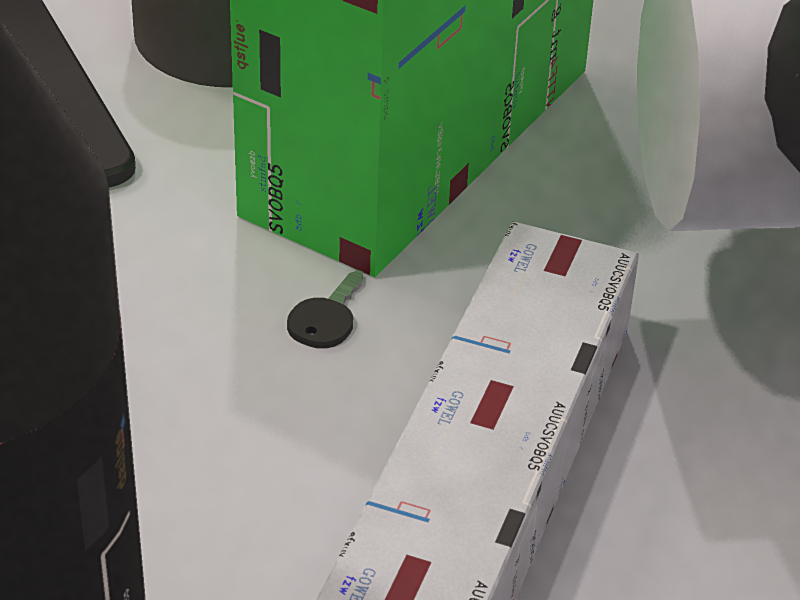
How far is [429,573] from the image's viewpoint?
523 millimetres

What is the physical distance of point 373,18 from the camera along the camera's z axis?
60.0cm

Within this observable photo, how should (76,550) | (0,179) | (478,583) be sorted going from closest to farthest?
(0,179) → (76,550) → (478,583)

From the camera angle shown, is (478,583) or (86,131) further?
(86,131)

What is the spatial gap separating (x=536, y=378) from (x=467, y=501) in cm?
5.6

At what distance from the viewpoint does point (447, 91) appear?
2.169 ft

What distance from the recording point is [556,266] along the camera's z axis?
2.042 ft

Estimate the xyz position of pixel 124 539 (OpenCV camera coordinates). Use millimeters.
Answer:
(-66, 57, 453)

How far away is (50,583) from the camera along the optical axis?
0.433 meters

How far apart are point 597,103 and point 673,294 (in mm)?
115

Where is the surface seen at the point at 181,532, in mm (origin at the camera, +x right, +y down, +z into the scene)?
(-66, 71, 579)

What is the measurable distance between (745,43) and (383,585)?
18.8 cm

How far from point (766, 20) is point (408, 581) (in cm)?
19.3

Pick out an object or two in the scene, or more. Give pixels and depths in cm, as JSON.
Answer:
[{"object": "key", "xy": [325, 316], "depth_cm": 65.0}]

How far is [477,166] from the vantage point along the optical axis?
2.330 feet

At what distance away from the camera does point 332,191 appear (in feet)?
2.153

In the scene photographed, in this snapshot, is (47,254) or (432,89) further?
(432,89)

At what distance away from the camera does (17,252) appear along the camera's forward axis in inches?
14.77
